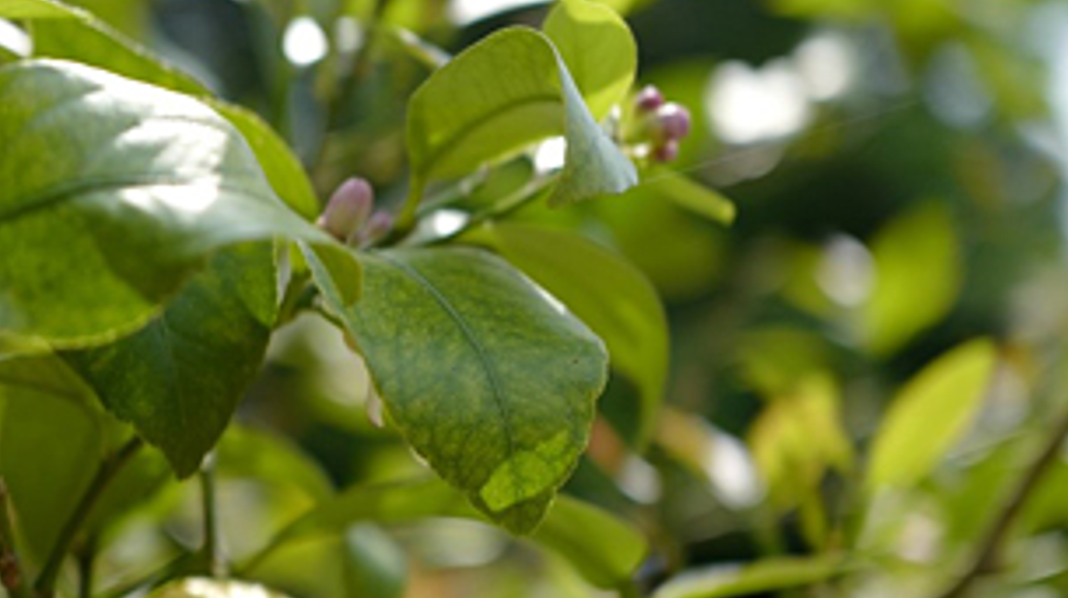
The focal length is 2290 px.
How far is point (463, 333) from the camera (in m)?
0.372
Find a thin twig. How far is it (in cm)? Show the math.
Position in the image: (82, 512)
Opposite edges: (36, 592), (131, 438)
Span in pixels = sqrt((131 - 36)**2 + (592 - 438)**2) = 181 px
Physical span ~ 3.4 cm
Distance = focal length * physical span / span in pixels = 2290 * 3.4 / 181 = 43.0 cm
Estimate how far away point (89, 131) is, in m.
0.337
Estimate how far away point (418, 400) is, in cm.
35.6
